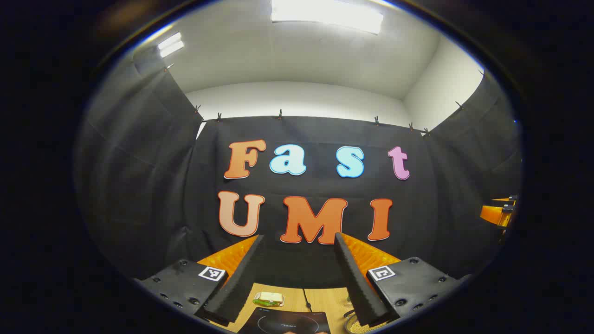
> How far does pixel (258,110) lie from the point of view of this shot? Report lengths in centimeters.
about 205.6 centimeters
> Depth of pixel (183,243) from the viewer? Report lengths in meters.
about 0.580 meters
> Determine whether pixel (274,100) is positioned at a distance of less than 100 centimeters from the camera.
no
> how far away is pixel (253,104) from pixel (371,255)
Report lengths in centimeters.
about 243.0 centimeters
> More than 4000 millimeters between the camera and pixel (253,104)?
no
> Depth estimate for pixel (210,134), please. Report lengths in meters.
about 1.032 meters
